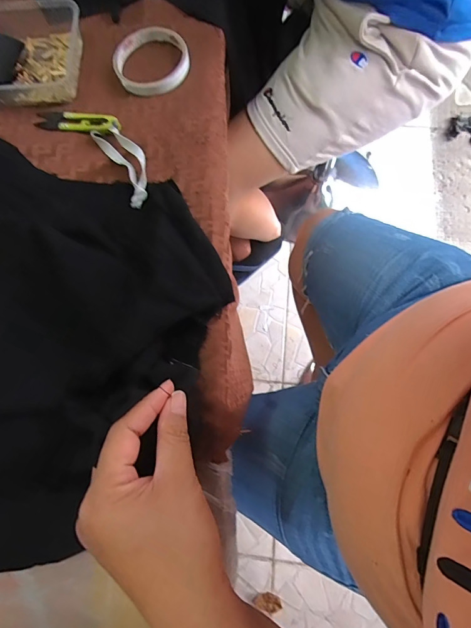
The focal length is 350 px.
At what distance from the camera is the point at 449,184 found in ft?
3.662

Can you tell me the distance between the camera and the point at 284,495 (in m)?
0.400

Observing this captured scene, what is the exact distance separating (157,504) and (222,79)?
43.0 centimetres

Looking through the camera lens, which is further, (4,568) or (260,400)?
(260,400)

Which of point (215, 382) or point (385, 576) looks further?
point (215, 382)

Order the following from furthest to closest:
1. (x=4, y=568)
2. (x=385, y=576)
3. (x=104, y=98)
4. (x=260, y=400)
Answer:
(x=260, y=400) > (x=104, y=98) > (x=4, y=568) > (x=385, y=576)

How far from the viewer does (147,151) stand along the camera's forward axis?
1.229 ft

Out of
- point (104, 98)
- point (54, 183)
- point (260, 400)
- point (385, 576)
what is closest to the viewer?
point (385, 576)

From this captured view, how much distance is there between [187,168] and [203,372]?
21.2 cm

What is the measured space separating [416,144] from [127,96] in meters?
1.099

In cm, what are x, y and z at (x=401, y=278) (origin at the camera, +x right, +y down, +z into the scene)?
(20.4, -4.3, 43.0)

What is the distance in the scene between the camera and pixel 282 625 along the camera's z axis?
2.705 ft

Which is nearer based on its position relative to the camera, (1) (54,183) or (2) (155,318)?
(2) (155,318)

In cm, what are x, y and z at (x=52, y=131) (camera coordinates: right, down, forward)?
(-20.5, -20.5, 39.4)

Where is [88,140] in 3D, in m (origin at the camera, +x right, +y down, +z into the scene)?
(-0.162, -0.191, 0.386)

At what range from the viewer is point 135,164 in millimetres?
368

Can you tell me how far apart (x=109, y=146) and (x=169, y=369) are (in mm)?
250

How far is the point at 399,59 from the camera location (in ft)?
1.639

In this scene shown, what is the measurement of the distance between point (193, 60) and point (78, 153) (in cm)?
16.9

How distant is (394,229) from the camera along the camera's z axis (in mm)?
506

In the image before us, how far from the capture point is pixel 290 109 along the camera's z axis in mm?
535

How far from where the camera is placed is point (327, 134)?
1.818ft

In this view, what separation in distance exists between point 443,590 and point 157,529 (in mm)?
136
